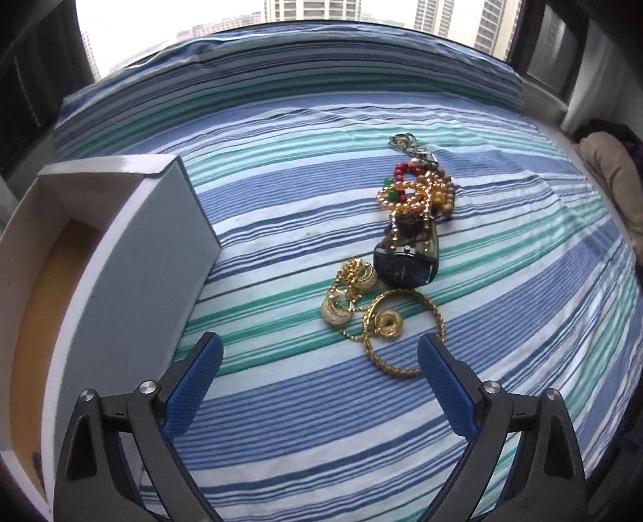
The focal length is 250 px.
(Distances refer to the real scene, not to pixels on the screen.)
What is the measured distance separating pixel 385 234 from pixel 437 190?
8.6 centimetres

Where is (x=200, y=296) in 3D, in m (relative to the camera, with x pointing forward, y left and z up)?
(0.185, 0.097, -0.025)

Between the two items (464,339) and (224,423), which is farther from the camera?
(464,339)

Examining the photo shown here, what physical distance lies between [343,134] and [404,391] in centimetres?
30.0

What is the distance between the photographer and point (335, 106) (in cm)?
33.6

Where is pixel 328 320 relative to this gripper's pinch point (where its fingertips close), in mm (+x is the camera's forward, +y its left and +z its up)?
(44, -7, -5)

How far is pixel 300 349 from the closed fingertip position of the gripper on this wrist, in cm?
4.7

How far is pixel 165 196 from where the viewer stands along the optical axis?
0.394 ft

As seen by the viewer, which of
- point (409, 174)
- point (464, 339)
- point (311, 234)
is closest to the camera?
point (464, 339)

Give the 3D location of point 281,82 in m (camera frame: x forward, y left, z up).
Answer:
(0.341, 0.065, 0.320)

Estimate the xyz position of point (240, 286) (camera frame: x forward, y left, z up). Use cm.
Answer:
(19.0, 6.2, -1.6)

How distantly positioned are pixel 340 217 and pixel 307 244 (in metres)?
0.042

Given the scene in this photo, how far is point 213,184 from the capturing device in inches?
9.74

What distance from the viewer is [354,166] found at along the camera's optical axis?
0.261m

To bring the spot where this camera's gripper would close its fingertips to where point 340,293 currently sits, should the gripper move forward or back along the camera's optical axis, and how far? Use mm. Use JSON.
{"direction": "forward", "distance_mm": 54}

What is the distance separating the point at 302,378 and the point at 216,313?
82 mm

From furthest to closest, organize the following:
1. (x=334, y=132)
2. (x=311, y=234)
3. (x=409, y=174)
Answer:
(x=334, y=132)
(x=409, y=174)
(x=311, y=234)

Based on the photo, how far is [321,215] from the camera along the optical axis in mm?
225

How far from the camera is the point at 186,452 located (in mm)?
123

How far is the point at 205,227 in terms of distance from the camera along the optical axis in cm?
17.2

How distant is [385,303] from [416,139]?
0.230 meters

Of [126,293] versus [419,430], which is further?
[419,430]

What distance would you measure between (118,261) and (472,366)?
0.247m

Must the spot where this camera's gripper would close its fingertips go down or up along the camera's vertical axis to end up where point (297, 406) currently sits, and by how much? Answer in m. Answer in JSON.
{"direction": "down", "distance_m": 0.061}

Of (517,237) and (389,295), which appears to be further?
(517,237)

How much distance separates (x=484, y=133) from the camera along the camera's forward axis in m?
0.335

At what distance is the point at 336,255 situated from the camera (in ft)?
0.672
